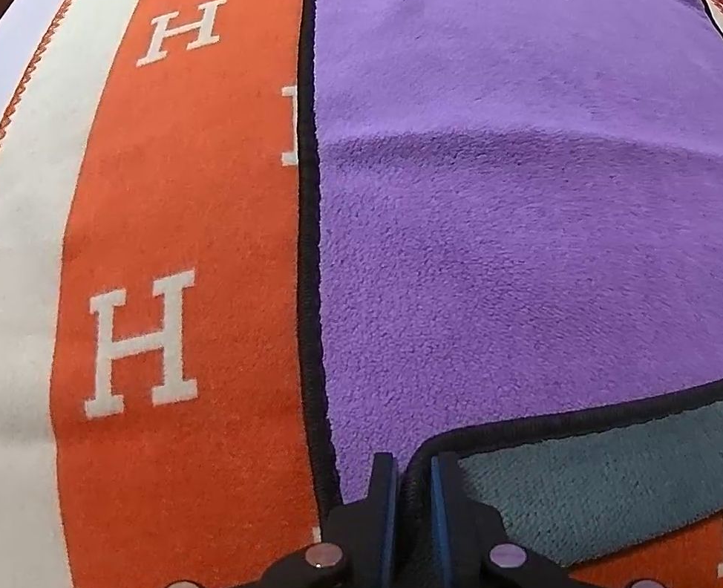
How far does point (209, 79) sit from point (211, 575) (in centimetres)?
20.3

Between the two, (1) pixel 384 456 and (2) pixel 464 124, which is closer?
(1) pixel 384 456

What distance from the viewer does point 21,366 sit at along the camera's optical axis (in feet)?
0.477

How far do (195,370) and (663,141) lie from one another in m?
0.221

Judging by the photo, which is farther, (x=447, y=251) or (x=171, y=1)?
(x=171, y=1)

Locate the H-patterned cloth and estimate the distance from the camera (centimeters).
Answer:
[141, 266], 15.8 centimeters

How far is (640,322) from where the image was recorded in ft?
0.468

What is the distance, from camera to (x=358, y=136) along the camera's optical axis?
0.554ft

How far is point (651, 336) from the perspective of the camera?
0.141m

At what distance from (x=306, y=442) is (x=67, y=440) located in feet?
0.301

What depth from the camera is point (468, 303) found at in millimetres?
145

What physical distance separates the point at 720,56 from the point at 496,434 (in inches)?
11.84

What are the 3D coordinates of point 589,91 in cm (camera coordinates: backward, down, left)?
(-18.1, -9.9, -10.4)

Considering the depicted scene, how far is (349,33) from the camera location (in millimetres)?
193

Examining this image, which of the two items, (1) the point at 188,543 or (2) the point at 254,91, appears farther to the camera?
(2) the point at 254,91

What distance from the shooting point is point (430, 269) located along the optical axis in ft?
0.492

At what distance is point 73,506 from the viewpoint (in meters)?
0.127

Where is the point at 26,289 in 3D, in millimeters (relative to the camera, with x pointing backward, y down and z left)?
(-157, -7, 143)
